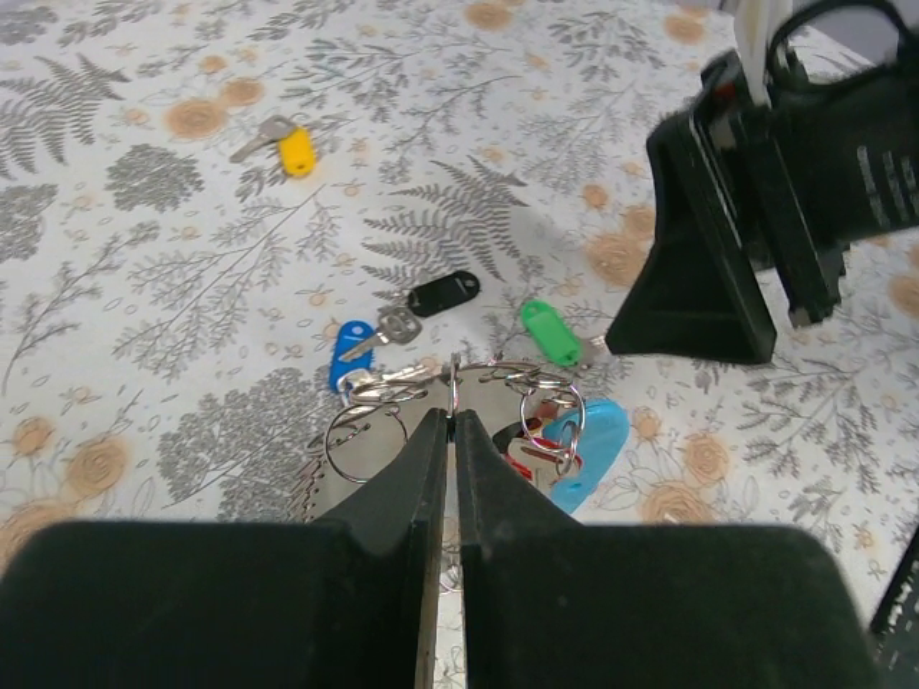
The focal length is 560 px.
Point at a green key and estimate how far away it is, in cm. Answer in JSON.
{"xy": [563, 348], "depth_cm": 33.8}
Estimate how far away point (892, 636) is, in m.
0.288
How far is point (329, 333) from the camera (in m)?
0.329
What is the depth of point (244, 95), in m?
0.406
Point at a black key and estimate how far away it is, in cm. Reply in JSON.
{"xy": [457, 287], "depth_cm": 35.1}
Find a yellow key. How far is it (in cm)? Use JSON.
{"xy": [295, 150], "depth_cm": 38.2}
